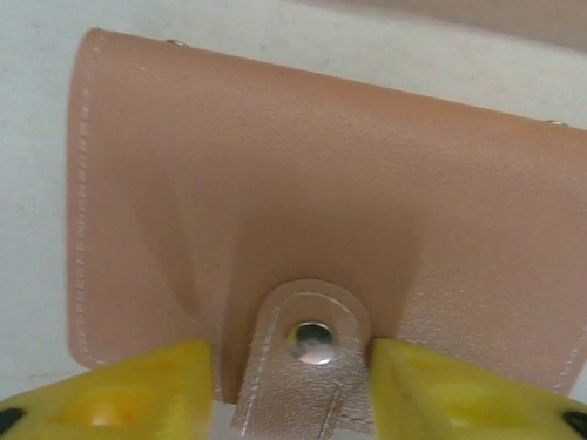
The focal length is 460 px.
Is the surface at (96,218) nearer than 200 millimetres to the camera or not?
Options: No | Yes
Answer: Yes
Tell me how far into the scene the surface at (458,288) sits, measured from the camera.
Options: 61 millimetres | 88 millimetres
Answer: 88 millimetres
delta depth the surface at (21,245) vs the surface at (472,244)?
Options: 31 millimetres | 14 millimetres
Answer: 31 millimetres
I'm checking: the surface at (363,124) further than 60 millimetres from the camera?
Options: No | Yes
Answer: Yes
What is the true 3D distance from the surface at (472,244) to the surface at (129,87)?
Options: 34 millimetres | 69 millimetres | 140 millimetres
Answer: 69 millimetres
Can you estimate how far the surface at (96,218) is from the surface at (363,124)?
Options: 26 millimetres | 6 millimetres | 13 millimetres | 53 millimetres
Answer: 53 millimetres
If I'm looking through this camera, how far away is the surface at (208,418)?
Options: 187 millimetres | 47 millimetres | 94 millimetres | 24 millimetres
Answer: 94 millimetres
